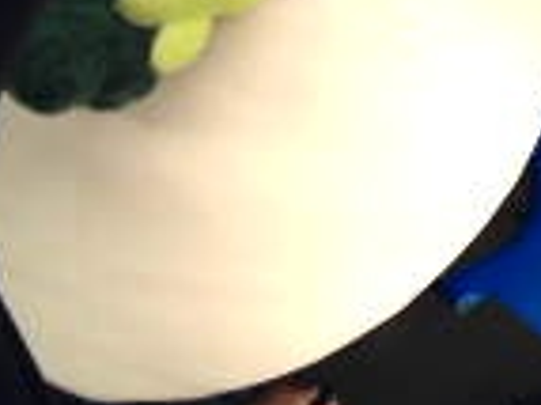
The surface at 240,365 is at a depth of 22.1 centimetres.
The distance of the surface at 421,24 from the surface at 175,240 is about 23.9 centimetres.
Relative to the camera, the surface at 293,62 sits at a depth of 17.6 centimetres.
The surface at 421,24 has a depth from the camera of 17.3 centimetres.
